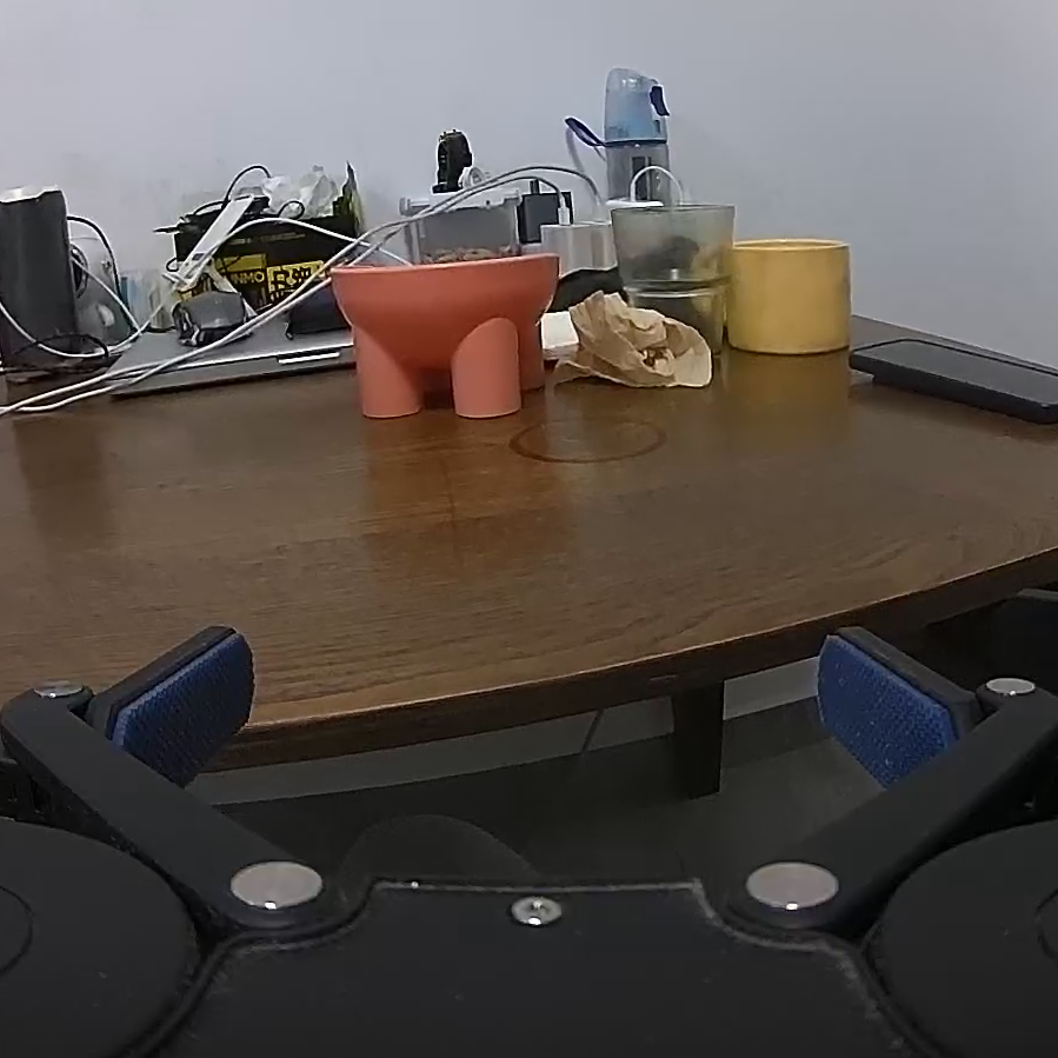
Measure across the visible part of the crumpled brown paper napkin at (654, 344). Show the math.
Real size ≈ 9.2 cm
Edges: (574, 333), (711, 353)
Apparent size = sqrt((711 - 574)^2 + (353 - 333)^2) = 138 px
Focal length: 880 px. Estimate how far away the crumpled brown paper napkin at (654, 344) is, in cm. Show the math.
Depth = focal length * real size / apparent size = 880 * 9.2 / 138 = 58.7 cm
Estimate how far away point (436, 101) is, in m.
0.938
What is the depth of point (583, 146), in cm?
98.4
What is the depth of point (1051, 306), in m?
1.167
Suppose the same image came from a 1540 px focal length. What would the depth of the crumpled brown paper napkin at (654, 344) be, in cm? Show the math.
Depth = focal length * real size / apparent size = 1540 * 9.2 / 138 = 102.7 cm
